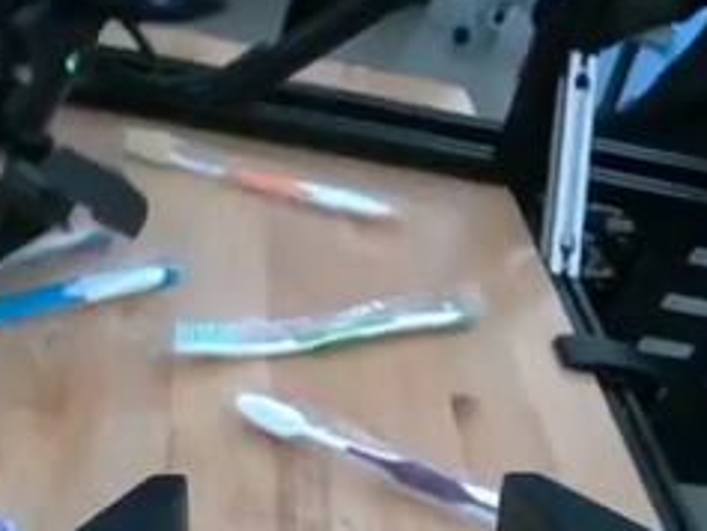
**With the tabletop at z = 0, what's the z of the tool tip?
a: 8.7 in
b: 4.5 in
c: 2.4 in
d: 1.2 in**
a

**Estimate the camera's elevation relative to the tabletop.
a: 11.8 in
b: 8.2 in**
a

